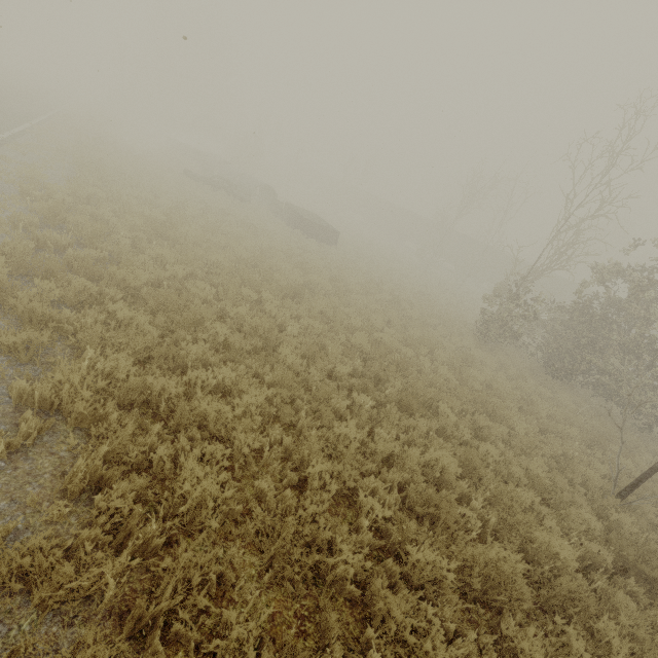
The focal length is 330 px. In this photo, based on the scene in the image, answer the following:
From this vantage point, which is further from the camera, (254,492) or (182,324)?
(182,324)

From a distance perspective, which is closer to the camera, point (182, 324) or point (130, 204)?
point (182, 324)

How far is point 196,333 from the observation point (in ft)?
21.9

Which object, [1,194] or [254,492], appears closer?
[254,492]

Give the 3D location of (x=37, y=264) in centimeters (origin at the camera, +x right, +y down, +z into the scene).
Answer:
(-532, -117, 600)

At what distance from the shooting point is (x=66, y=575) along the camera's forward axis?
259 cm

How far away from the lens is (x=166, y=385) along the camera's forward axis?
4.85m

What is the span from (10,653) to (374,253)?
28.5m

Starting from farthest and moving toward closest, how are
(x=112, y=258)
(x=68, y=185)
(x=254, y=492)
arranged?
(x=68, y=185) → (x=112, y=258) → (x=254, y=492)

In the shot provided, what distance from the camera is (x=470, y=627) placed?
4.05m

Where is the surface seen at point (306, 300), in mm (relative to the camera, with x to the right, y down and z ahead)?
(-757, -969, 11273)

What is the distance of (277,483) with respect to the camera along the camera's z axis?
180 inches

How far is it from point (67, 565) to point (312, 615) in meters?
2.41

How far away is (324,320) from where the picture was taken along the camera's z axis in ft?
35.0

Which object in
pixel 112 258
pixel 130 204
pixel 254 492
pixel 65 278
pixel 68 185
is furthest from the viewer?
pixel 130 204

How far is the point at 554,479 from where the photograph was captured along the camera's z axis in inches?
291

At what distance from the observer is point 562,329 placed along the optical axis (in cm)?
1541

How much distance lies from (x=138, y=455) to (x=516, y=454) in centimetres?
799
